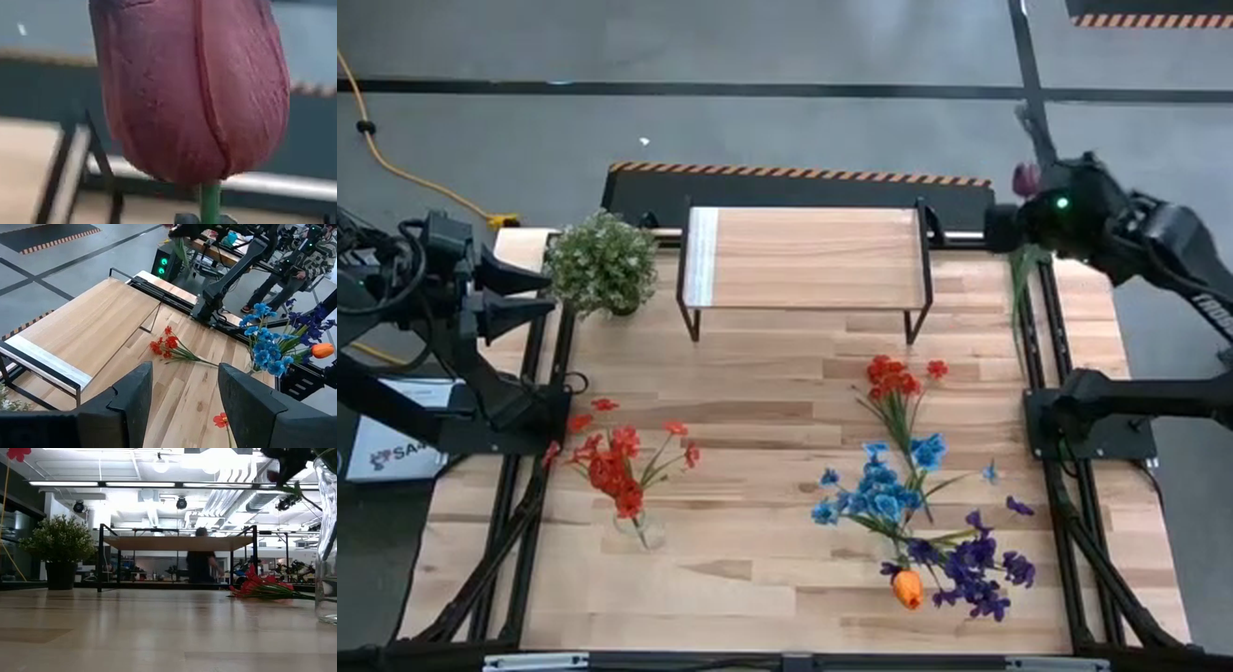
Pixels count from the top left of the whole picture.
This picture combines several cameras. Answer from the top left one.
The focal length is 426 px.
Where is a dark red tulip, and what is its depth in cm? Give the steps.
Position in the image: (190, 51)
Opposite edges: (99, 64), (279, 38)
Apparent size = sqrt((279 - 99)**2 + (64 - 38)**2) = 182 px
Physical size ~ 3.4 cm
Depth = focal length * physical size / apparent size = 426 * 3.4 / 182 = 8.0 cm
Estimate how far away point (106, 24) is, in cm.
7.4
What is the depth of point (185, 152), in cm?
7.5
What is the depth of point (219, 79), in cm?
7.3
